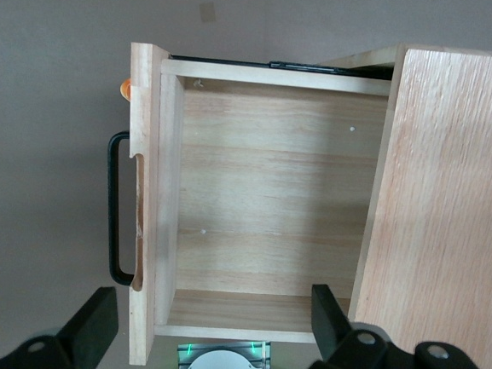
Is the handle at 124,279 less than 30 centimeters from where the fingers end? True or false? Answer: True.
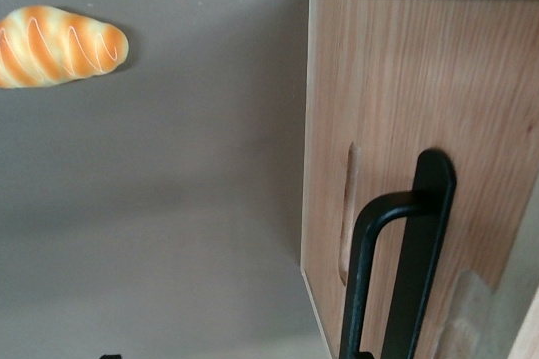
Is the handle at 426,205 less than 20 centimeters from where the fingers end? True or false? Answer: True.
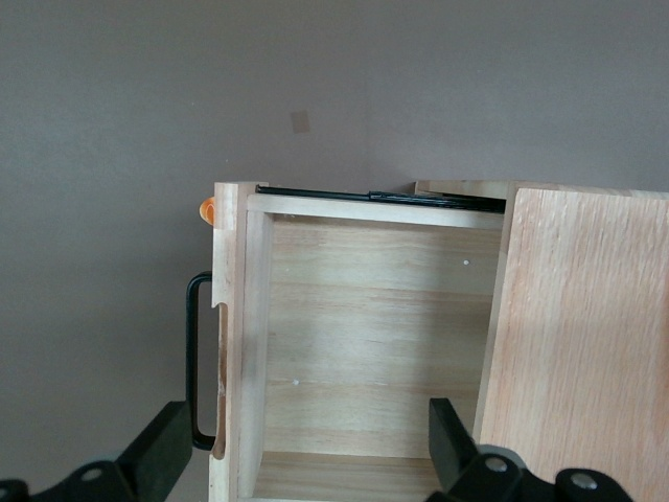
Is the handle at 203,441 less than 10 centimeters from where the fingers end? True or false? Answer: False.
